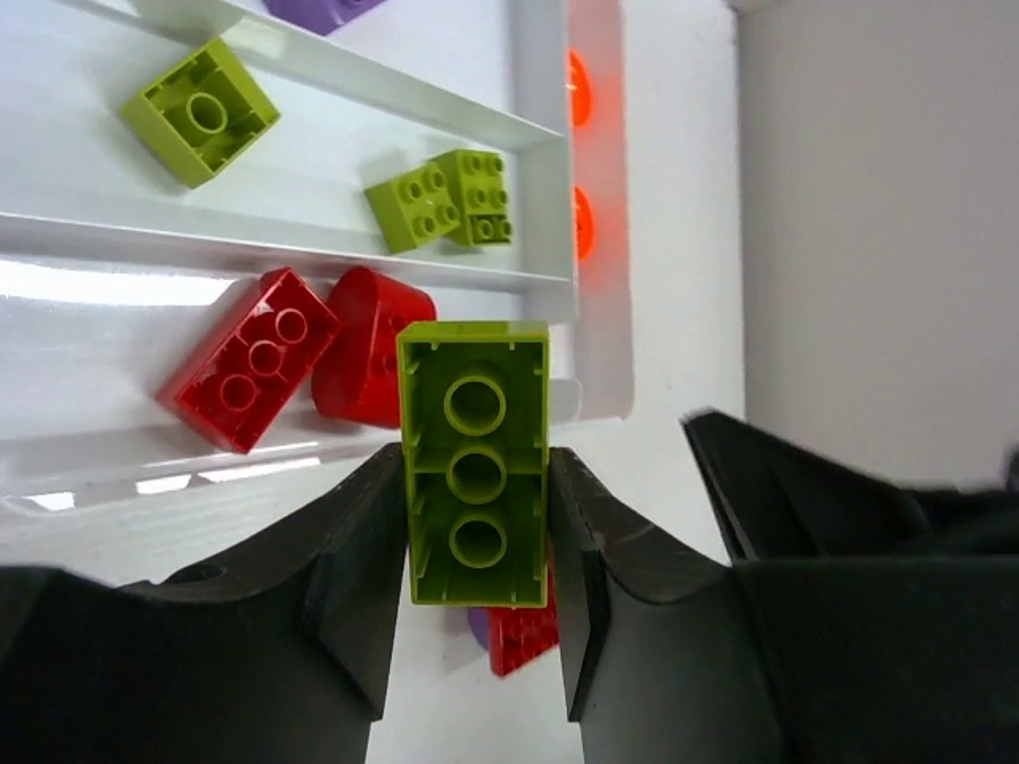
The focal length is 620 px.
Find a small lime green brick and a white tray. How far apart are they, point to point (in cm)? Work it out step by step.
Small lime green brick: pixel (411, 206), depth ≈ 27.8 cm
White tray: pixel (121, 263), depth ≈ 20.6 cm
Offset in the image plane ≈ 9.5 cm
Depth offset = 27.8 - 20.6 = 7.2 cm
Straight-line distance = √(offset in the image plane² + depth offset²) = √(9.5² + 7.2²) = 11.9 cm
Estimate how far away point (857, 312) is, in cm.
62.6
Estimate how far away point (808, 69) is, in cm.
64.7
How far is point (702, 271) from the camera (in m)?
0.578
